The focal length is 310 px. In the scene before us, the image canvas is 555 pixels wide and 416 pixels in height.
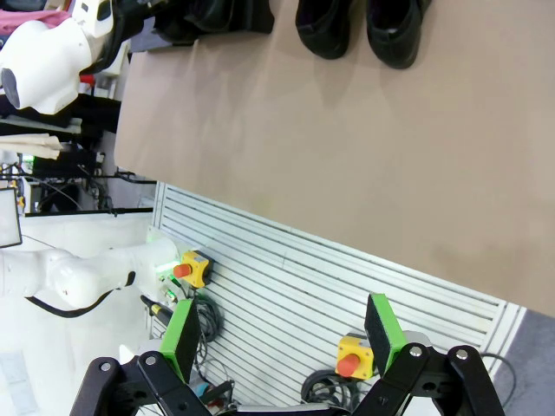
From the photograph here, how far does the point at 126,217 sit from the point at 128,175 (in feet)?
4.40

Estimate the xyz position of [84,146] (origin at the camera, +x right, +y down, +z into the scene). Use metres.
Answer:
(-2.077, -0.731, 2.898)

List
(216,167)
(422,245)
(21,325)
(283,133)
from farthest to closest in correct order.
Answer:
(21,325)
(216,167)
(283,133)
(422,245)

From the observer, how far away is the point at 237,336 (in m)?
0.83

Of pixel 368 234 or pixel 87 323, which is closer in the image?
pixel 368 234

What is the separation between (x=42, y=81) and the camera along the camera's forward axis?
0.30 meters

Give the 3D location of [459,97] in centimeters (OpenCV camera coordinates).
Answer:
(26.2, -16.8, 38.1)

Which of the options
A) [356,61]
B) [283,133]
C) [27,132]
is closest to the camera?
[356,61]

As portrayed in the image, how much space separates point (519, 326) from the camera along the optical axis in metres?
0.44

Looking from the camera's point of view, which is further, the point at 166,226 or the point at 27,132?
the point at 27,132

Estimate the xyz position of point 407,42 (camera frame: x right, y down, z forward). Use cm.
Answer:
(17.4, -23.0, 35.6)

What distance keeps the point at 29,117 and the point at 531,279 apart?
6.915 ft

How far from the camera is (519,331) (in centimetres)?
44.0

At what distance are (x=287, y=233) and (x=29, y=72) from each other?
60.0cm

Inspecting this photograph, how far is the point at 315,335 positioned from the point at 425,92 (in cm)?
55.9

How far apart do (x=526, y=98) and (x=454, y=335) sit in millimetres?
444

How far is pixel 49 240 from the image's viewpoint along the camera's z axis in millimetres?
875

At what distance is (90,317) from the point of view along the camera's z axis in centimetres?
103.9

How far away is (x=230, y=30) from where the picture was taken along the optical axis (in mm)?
523

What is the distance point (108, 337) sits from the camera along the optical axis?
1103 mm

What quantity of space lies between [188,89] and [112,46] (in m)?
0.33

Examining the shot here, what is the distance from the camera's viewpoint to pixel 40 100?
32.6 centimetres

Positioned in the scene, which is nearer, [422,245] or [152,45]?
[422,245]
